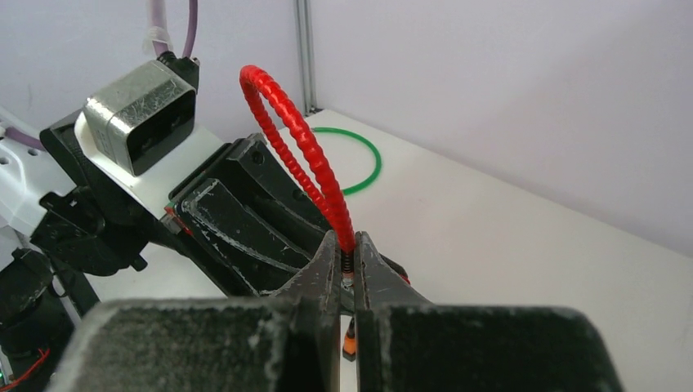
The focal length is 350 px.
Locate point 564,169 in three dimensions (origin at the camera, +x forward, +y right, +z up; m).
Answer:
(0.675, 0.415, 0.052)

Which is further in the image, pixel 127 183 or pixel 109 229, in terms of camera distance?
pixel 109 229

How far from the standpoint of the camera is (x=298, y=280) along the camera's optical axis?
0.093 meters

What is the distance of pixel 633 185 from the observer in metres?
0.608

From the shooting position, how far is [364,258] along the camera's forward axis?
0.108 m

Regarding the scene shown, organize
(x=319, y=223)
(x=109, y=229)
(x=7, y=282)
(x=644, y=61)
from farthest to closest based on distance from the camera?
(x=644, y=61) > (x=7, y=282) > (x=109, y=229) > (x=319, y=223)

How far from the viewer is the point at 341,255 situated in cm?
12.4

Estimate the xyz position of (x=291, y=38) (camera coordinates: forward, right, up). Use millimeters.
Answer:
(947, -157, 427)

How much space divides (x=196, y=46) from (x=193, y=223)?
726mm

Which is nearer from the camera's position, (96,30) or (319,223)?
(319,223)

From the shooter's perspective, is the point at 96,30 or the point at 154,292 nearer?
the point at 154,292

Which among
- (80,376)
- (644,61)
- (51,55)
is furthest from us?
(51,55)

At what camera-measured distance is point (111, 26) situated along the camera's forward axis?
0.632m

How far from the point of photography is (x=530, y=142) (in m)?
0.694

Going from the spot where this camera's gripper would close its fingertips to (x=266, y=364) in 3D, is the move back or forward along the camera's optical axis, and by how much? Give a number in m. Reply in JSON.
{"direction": "back", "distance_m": 0.112}

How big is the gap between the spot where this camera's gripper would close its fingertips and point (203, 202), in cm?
7.7

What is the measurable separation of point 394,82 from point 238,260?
0.745 metres

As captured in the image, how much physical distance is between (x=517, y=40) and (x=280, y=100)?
26.09 inches

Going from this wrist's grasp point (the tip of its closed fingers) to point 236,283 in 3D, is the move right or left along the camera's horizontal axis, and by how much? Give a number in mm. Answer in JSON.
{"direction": "left", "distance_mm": 66}

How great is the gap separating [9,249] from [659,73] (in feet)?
2.886

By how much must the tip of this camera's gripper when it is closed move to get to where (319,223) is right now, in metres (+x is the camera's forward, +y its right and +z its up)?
(0.056, -0.017, 0.002)

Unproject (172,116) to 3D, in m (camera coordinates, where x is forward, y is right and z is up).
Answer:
(0.163, -0.083, 0.037)

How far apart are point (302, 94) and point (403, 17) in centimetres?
40.9

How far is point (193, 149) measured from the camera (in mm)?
192

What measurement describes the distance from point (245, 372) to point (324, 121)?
97.6 cm

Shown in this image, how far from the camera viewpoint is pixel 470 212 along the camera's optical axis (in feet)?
2.229

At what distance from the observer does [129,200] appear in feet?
0.813
